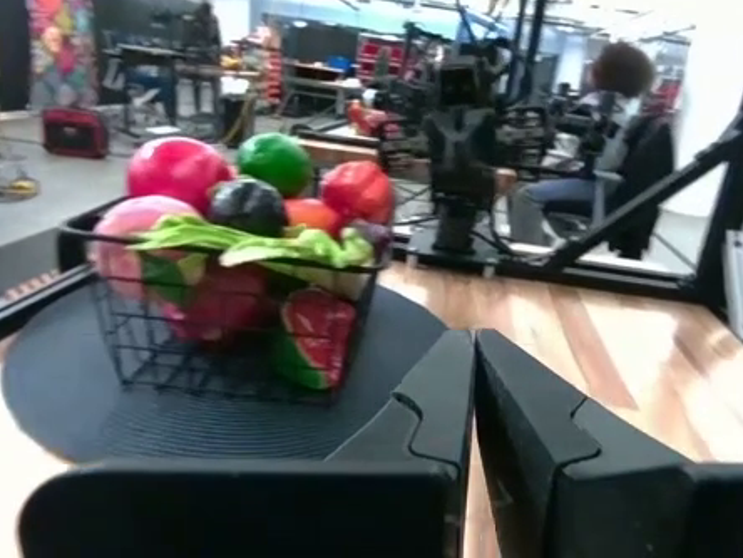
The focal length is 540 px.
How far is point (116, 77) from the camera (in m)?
5.076
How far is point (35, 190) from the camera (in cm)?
366.1
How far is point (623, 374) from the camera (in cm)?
53.0
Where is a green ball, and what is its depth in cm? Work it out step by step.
Position in the image: (270, 158)
Endpoints: (243, 143), (312, 178)
Span in pixels = sqrt((312 - 243)^2 + (178 - 143)^2) = 77 px
Physical span: about 7.1 cm
Distance from the camera = focal length * physical span / span in pixels = 540 * 7.1 / 77 = 49.8 cm
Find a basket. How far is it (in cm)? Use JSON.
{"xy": [245, 330], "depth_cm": 44.0}
